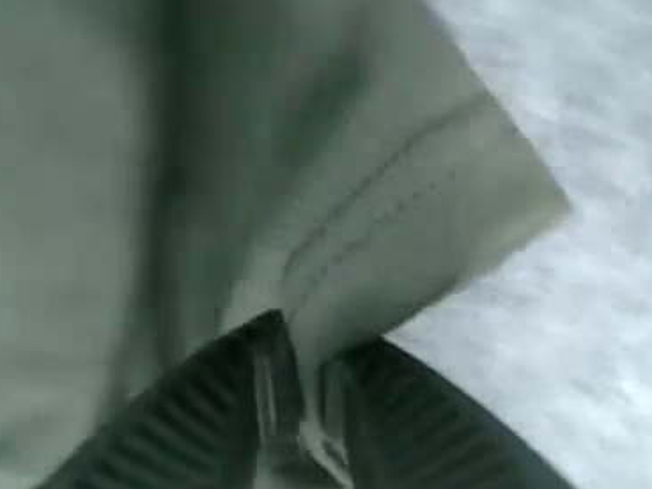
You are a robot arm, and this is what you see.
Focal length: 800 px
[request] How much distance separates the camera from point [399, 394]? A rough figure will do.
[reply] 112 mm
[request] How much distance separates the camera from point [149, 450]? A rough figure will do.
[reply] 100 mm
[request] How much distance separates the camera from point [449, 330]? A rough figure will do.
[reply] 156 mm
[request] How much distance separates the camera from point [316, 284]? A rough figure will do.
[reply] 134 mm
[request] How much distance separates the camera from point [380, 387]? A rough figure will do.
[reply] 114 mm
[request] How much distance separates the camera from point [256, 25]? A rough figure will do.
[reply] 127 mm
